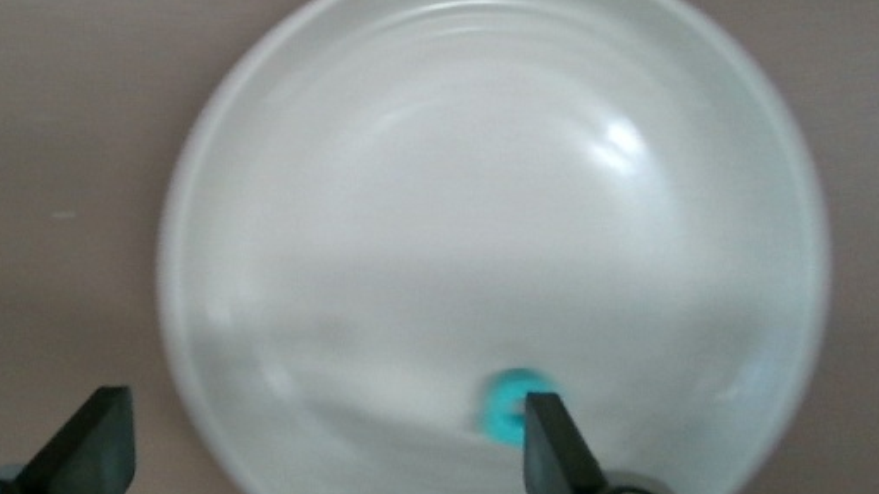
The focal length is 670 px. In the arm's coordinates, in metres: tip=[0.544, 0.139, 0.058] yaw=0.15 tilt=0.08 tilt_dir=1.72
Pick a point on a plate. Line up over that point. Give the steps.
Plate: pixel (498, 171)
Going straight down, the gripper lands at: (344, 337)
Offset right in the image ≈ 0.051 m
Offset up in the image ≈ 0.055 m
Image right, in the arm's axes = (cos(yaw), sin(yaw)) = (cos(0.15), sin(0.15)) = (0.989, 0.149)
Image up, in the arm's axes = (-sin(yaw), cos(yaw)) = (-0.149, 0.989)
Move = offset right · image right + offset up · image up = 0.051 · (0.989, 0.149) + 0.055 · (-0.149, 0.989) = (0.042, 0.062) m
New position = tip + move = (0.544, 0.139) + (0.042, 0.062) = (0.586, 0.201) m
Length of the move = √(0.042² + 0.062²) = 0.075 m
Lined up before moving (within 0.02 m)? 0.075 ≥ 0.02, so no
